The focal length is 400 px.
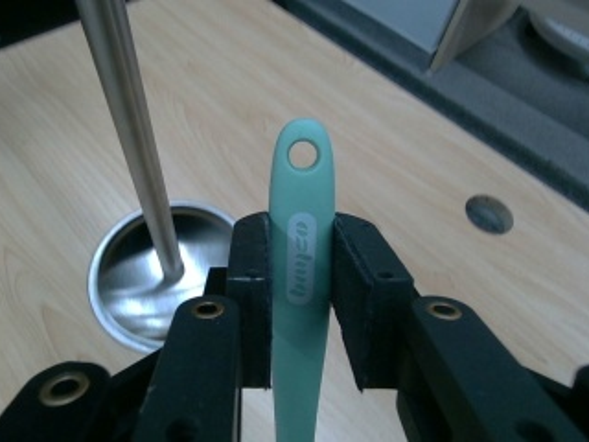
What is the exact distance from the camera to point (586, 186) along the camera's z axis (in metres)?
1.319

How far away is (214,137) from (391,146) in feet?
0.657

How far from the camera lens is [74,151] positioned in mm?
408

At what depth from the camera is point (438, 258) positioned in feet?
1.281

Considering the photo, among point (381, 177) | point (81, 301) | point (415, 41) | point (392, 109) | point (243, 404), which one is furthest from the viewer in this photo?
point (415, 41)

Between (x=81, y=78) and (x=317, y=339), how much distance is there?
19.29 inches

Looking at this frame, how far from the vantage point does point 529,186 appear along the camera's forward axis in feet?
1.494

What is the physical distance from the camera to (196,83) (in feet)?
1.591

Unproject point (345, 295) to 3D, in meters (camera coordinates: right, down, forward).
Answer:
(0.011, 0.017, 0.092)

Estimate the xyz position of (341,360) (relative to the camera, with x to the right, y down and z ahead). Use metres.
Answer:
(0.037, 0.112, 0.327)

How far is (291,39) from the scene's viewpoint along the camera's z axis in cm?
55.5

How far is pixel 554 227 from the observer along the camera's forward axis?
428mm

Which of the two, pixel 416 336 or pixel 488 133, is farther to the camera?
pixel 488 133

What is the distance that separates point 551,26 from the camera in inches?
61.89

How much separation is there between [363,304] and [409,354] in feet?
0.039

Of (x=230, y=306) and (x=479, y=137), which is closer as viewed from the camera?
(x=230, y=306)

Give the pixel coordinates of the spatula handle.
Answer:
(300, 242)

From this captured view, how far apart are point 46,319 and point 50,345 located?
22mm
